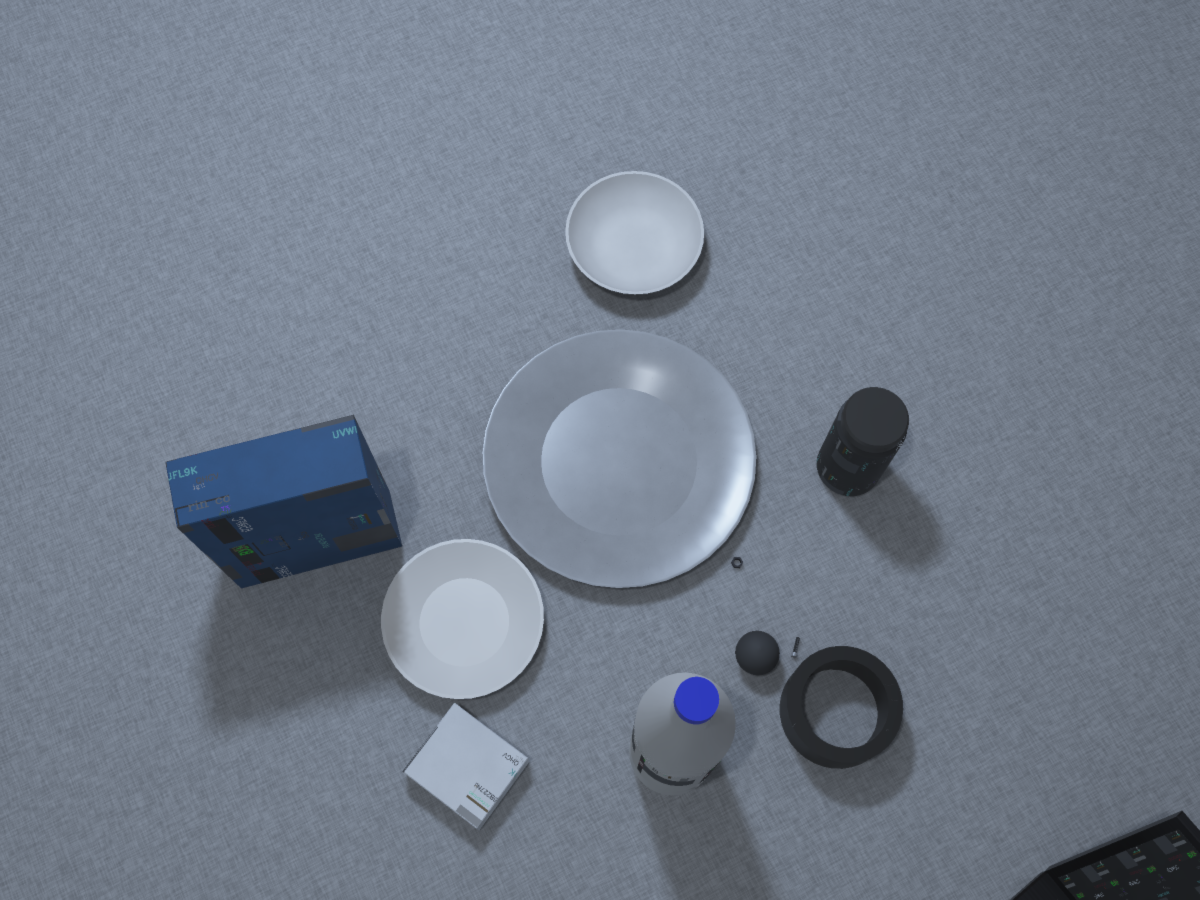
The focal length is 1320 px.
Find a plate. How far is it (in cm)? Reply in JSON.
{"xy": [619, 458], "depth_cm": 126.9}
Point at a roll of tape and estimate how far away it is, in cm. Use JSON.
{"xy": [877, 686], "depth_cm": 117.3}
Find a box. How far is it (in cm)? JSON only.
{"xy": [285, 502], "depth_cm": 105.0}
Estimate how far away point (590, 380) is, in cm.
129.2
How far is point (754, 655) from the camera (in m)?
1.172
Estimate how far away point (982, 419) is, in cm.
128.9
